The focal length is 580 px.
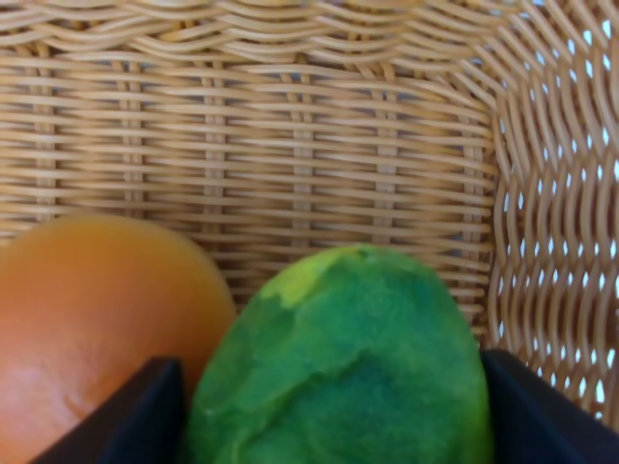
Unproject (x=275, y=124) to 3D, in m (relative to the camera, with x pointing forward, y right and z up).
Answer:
(0.167, -0.009, 0.032)

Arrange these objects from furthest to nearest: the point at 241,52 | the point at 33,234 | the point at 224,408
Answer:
the point at 241,52 > the point at 33,234 > the point at 224,408

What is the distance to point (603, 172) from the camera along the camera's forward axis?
14.0cm

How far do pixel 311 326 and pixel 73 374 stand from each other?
5.5 centimetres

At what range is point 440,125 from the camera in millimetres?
171

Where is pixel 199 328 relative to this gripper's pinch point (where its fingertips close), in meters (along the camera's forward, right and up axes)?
(0.010, -0.029, 0.010)

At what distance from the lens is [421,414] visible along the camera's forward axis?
9.2 centimetres

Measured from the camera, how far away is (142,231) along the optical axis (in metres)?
0.138

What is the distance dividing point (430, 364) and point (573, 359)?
7.2 centimetres

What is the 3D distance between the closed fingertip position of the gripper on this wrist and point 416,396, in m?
0.030

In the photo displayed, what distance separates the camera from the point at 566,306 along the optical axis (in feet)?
0.498

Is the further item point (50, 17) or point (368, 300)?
point (50, 17)

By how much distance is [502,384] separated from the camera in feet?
0.343

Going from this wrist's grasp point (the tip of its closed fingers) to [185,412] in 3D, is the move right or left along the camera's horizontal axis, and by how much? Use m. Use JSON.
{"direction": "left", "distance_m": 0.030}

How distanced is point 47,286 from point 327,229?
3.10 inches

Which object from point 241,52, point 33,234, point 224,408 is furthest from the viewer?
point 241,52

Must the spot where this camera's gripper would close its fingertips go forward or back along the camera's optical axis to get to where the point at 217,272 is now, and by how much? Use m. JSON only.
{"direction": "forward", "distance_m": 0.027}

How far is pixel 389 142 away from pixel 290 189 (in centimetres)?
3.2

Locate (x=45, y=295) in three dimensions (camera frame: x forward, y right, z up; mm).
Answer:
(122, -54, -12)

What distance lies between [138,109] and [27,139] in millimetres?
32

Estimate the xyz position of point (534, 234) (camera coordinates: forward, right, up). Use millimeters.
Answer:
(162, 63, 1)

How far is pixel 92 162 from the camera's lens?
16.6 centimetres

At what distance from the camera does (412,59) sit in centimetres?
16.6

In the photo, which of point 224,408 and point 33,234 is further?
point 33,234

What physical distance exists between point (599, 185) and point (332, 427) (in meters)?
0.094

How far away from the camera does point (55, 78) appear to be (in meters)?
0.162
